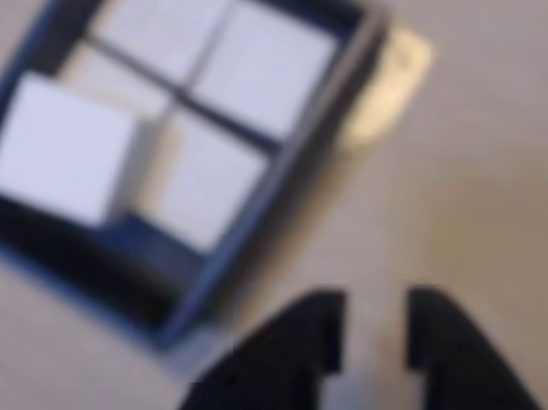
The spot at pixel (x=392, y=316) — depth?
182 millimeters
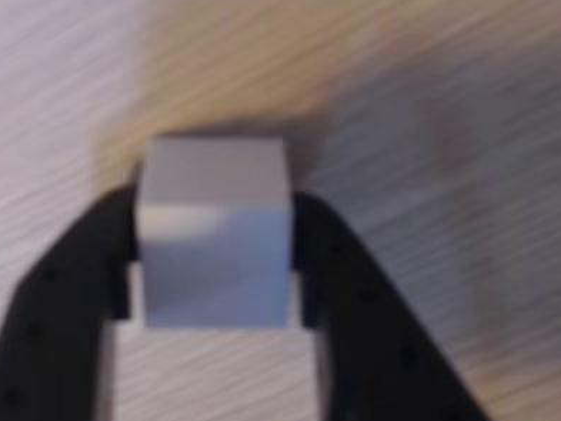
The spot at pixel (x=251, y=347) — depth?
154 millimeters
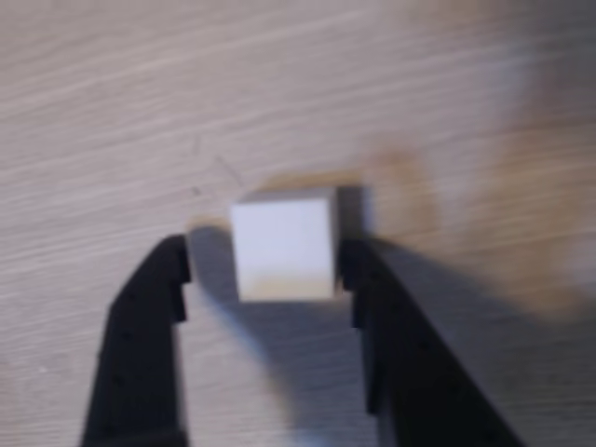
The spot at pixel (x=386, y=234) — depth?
122 millimeters
